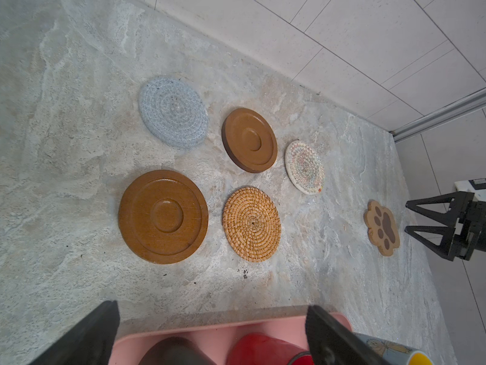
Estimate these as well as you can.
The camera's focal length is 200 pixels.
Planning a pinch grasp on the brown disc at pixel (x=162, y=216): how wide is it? 4.3 in wide.
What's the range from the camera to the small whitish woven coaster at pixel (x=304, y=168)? The camera is 15.8 in from the small whitish woven coaster at pixel (x=304, y=168).
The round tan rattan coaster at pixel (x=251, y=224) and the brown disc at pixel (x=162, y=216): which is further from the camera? It would be the round tan rattan coaster.
